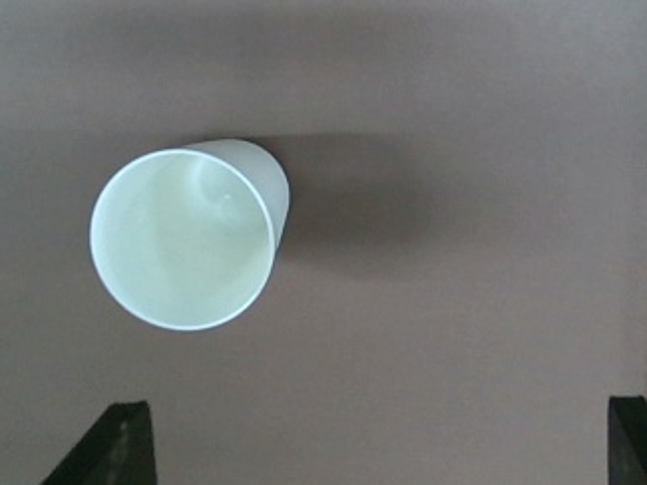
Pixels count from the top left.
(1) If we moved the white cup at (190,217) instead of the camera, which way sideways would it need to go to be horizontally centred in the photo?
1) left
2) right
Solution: 2) right
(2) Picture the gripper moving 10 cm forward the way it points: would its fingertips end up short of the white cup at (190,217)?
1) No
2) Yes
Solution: 2) Yes
